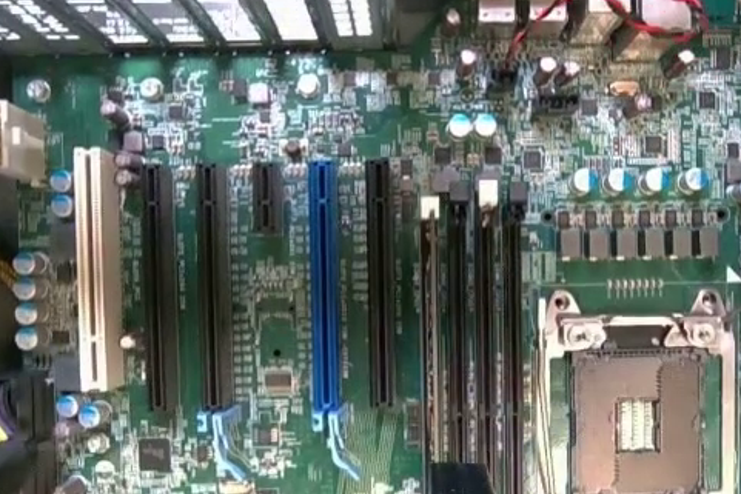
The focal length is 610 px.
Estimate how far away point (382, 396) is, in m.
0.222
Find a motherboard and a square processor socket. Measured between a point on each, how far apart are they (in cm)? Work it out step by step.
Motherboard: pixel (318, 276), depth ~ 21.8 cm
Square processor socket: pixel (637, 402), depth ~ 22.9 cm
Difference across the image ~ 12.8 cm
Depth difference = 22.9 - 21.8 = 1.1 cm
Total distance = sqrt(difference across the image**2 + depth difference**2) = sqrt(12.8**2 + 1.1**2) = 12.8 cm
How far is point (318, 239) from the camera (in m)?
0.217
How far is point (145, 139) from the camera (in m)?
0.225
